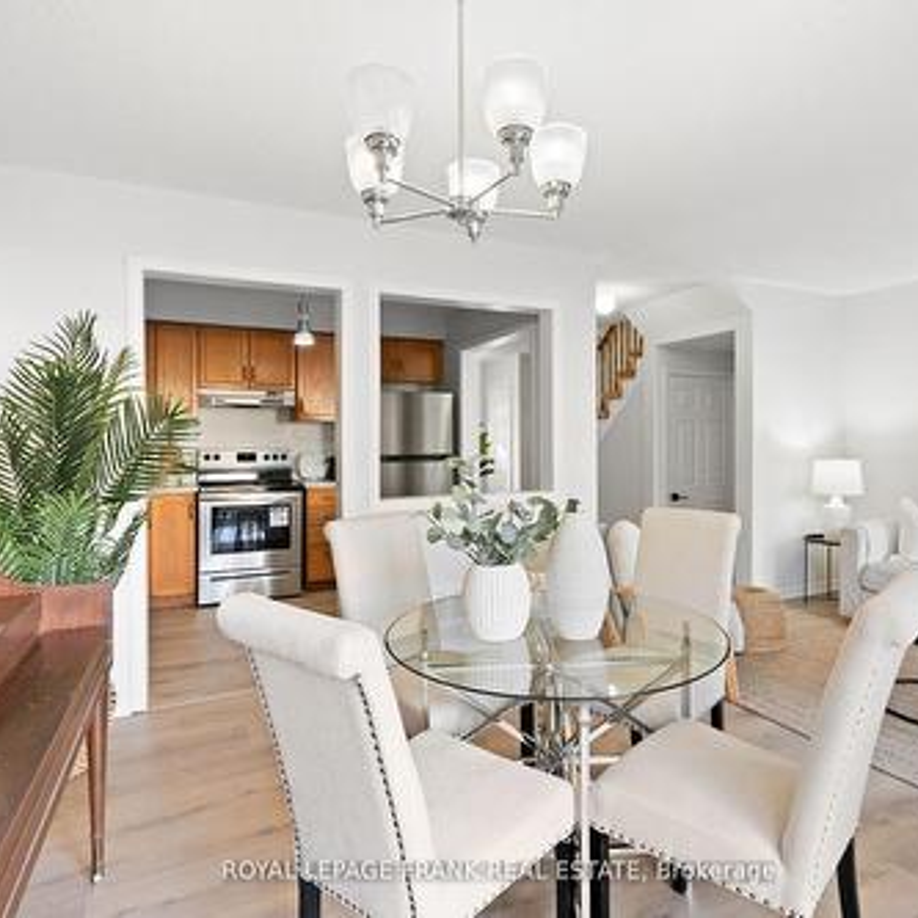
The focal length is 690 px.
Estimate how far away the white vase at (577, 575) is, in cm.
205.5
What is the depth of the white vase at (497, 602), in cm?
195.3
